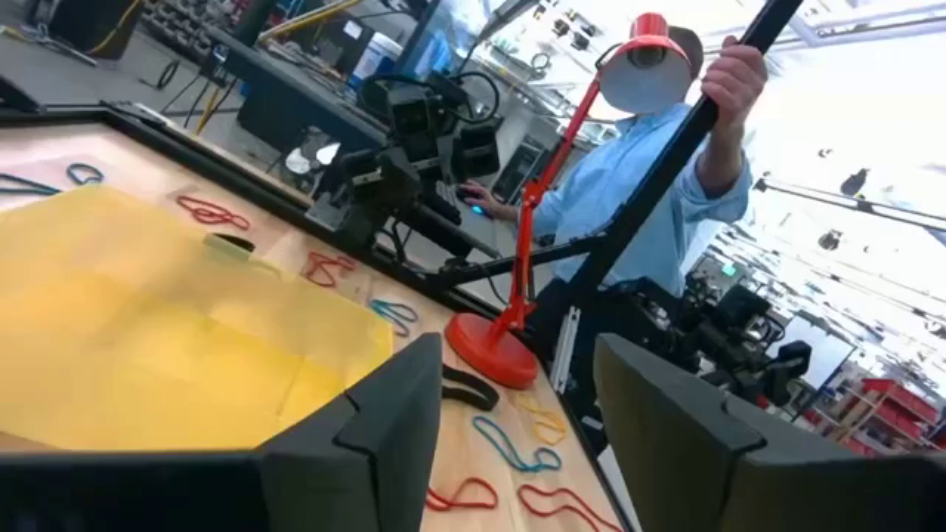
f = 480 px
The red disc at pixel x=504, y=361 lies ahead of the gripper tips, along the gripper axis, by 0.347m.
